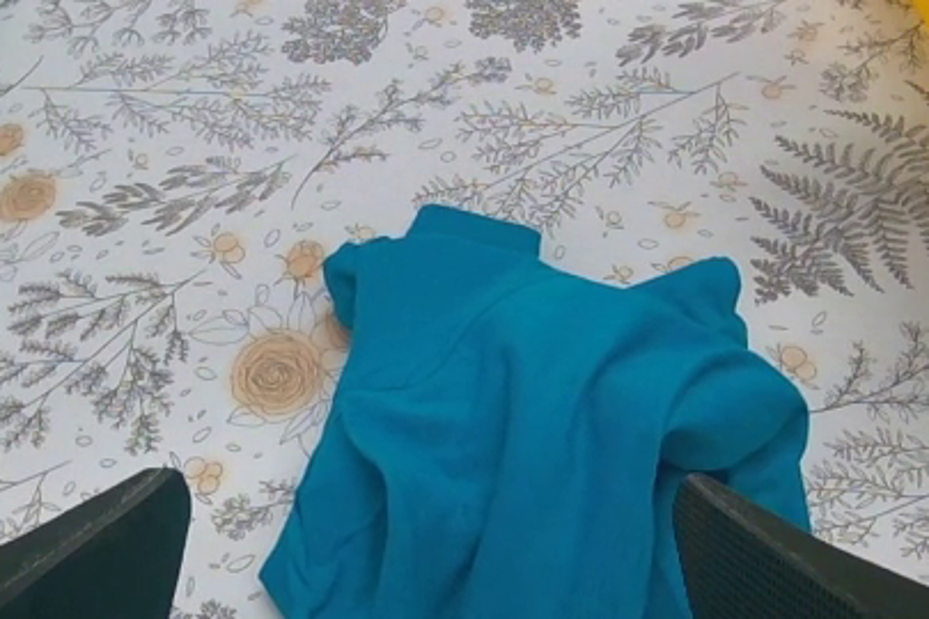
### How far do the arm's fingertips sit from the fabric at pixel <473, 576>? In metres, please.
0.125 m.

